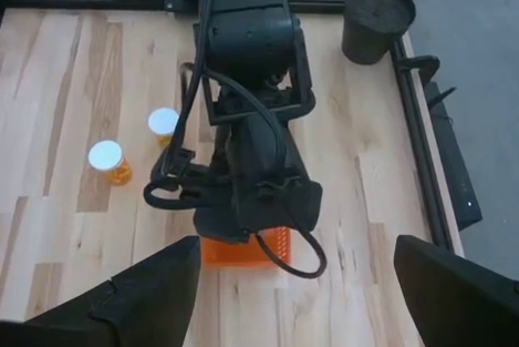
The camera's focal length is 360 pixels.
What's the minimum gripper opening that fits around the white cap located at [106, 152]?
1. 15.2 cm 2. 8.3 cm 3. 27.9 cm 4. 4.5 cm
4.
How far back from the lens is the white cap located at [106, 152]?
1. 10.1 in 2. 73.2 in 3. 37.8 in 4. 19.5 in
4.
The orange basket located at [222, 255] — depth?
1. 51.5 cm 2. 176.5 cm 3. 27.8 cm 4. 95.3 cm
1.
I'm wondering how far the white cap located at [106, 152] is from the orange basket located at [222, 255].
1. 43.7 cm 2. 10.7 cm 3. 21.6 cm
3.
